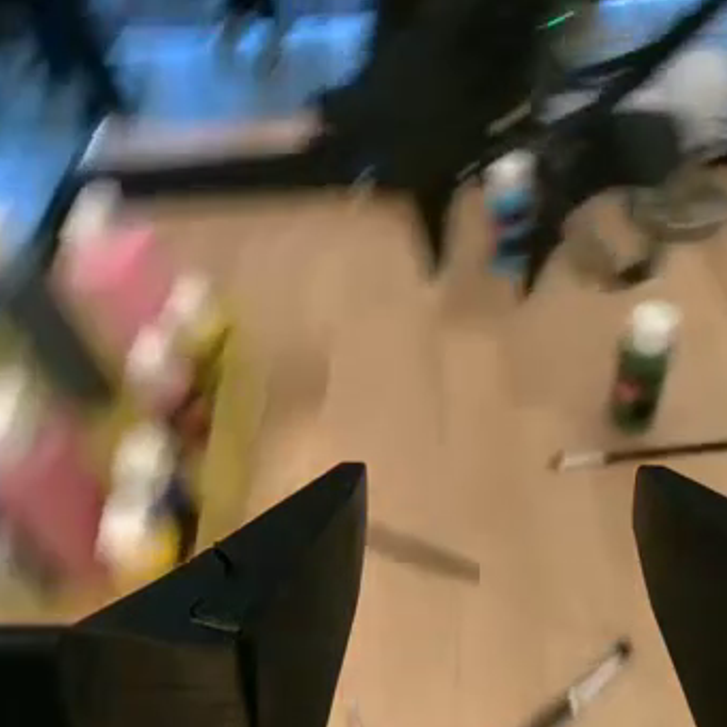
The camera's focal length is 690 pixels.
To bring the paintbrush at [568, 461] to the horizontal middle of the image, push it to the left.
Decreasing the gripper's distance from the pink bottle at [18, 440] requires a lateral move to the left.
toward the paintbrush, the camera-relative depth direction for the pink bottle: farther
